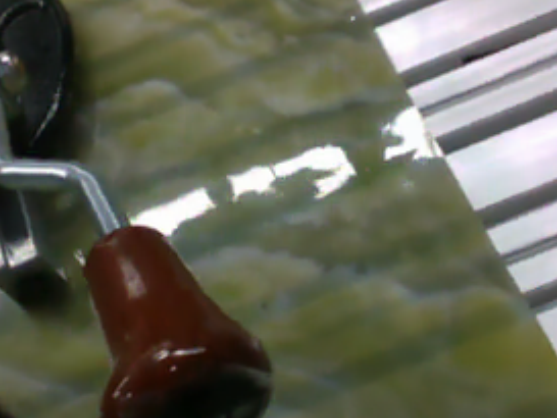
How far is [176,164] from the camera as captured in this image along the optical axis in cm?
41.0

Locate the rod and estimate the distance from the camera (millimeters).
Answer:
(43, 170), 342 millimeters

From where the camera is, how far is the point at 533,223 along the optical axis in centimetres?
36.5

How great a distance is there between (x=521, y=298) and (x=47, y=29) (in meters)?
0.251

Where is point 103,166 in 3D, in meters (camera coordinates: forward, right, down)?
(0.417, -0.080, -0.020)

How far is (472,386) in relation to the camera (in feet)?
1.097

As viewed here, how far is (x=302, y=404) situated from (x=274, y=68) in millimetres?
163

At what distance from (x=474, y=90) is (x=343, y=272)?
0.103m

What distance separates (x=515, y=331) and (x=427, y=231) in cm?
5.3

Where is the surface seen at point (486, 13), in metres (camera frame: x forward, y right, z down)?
(0.424, 0.095, -0.089)

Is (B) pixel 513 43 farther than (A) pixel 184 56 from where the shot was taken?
No

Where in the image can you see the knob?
(176,345)

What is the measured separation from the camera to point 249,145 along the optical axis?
40.8cm

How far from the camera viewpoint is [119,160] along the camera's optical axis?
41.7cm

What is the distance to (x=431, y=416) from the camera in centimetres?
33.2

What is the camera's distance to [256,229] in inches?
15.16

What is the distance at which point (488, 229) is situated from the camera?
1.204 ft

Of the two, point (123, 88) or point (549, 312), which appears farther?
point (123, 88)

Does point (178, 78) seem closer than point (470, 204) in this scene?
No
